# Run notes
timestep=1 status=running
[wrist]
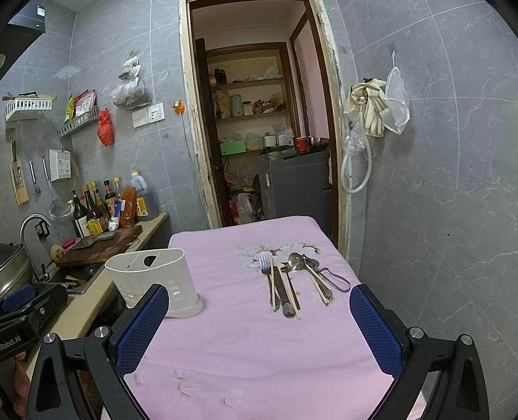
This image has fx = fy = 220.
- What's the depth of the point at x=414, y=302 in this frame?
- 68.1 cm
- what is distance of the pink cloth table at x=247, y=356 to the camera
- 27.2 cm
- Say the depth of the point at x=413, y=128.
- 60.0 cm
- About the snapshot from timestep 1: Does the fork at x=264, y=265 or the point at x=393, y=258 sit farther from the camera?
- The point at x=393, y=258
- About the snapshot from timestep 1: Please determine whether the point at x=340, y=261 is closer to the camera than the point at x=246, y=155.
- Yes
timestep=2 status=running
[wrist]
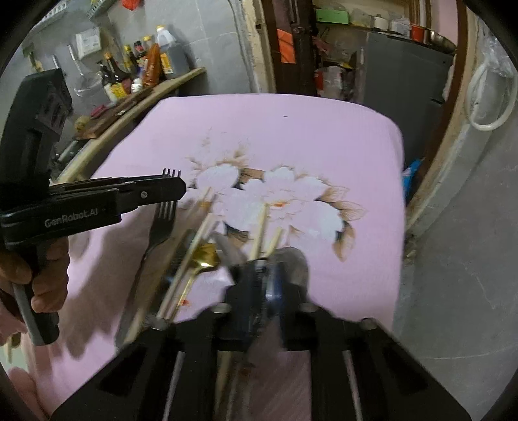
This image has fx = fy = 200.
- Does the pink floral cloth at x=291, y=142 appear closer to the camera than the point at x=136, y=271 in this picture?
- No
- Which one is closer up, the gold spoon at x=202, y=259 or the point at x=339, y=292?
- The point at x=339, y=292
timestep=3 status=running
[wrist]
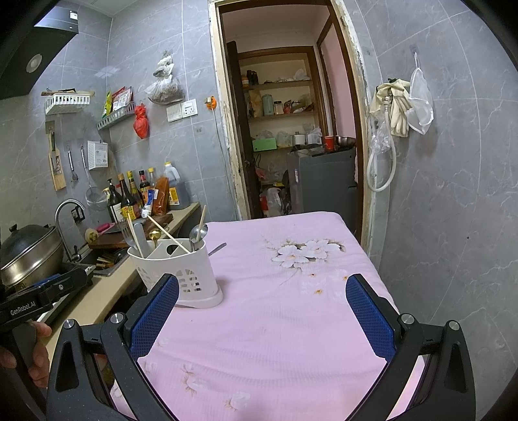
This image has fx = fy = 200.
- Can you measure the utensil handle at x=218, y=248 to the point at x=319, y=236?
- 28.9 cm
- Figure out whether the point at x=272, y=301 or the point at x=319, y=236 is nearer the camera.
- The point at x=272, y=301
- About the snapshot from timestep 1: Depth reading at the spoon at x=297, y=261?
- 49.3 cm
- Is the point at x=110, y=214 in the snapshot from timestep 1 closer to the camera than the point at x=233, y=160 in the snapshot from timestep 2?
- No
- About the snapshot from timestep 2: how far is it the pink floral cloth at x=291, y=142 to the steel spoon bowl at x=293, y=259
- 14.2 cm
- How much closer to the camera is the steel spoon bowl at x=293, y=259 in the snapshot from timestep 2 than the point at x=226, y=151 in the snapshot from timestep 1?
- 192.8 cm
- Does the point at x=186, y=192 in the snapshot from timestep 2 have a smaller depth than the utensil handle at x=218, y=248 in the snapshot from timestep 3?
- Yes
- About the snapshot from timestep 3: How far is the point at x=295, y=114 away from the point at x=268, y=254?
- 201.3 cm
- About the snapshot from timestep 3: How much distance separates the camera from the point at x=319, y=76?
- 166.5 cm
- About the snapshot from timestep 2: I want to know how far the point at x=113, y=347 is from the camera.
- 11.6 cm
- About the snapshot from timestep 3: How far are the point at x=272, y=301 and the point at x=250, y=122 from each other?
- 212.8 cm
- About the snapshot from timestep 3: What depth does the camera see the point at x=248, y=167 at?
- 173.6 cm
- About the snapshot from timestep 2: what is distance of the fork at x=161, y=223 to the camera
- 17.0 cm
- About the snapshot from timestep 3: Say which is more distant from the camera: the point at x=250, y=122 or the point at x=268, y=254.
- The point at x=250, y=122
